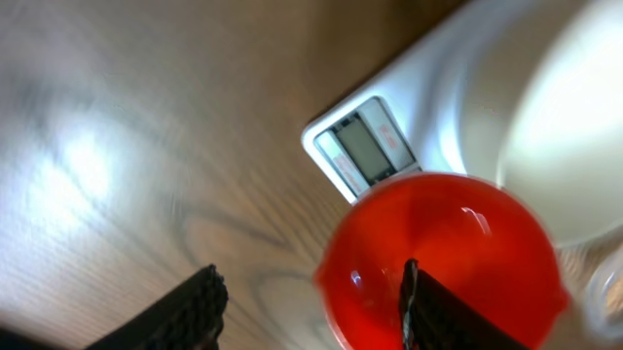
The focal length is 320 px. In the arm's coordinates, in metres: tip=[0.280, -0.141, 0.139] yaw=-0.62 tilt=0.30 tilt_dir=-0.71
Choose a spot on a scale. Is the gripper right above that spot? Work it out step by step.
Scale: at (384, 136)
Where the gripper would land: (251, 128)
Offset right in the picture ≈ 0.092 m
Offset up in the picture ≈ -0.007 m
Picture right, in the arm's axes = (cos(yaw), sin(yaw)) = (cos(-0.62), sin(-0.62)) = (0.814, -0.581)
Picture up, in the arm's axes = (-sin(yaw), cos(yaw)) = (0.581, 0.814)
Move = offset right × picture right + offset up × picture up = 0.092 × (0.814, -0.581) + (-0.007) × (0.581, 0.814) = (0.071, -0.059) m
Goal = tip + move = (0.280, -0.141) + (0.071, -0.059) = (0.351, -0.200) m
Length of the move = √(0.071² + (-0.059)²) = 0.092 m
Lined up (within 0.02 m)? 0.092 ≥ 0.02, so no
